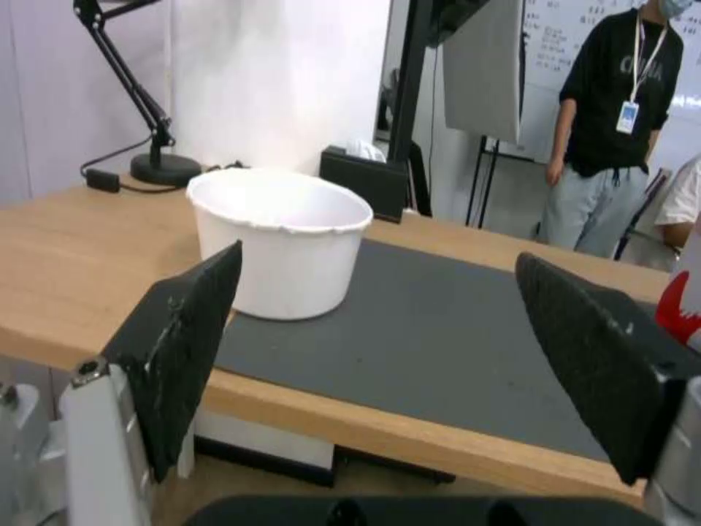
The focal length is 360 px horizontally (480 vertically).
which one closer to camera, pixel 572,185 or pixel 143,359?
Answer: Pixel 143,359.
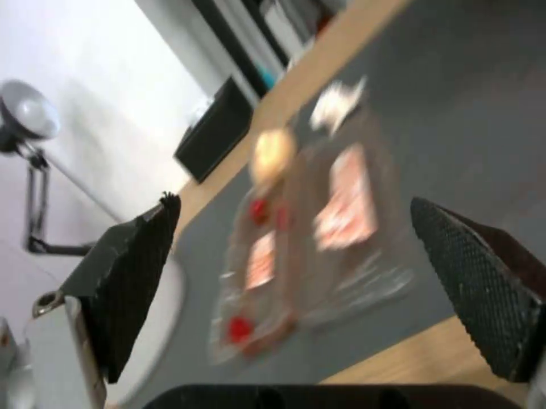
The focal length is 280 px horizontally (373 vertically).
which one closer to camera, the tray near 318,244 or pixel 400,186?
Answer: Pixel 400,186.
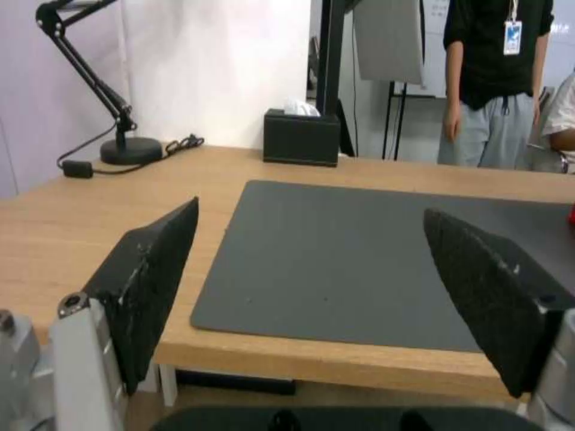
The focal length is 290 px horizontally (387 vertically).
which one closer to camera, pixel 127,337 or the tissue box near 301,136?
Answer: Pixel 127,337.
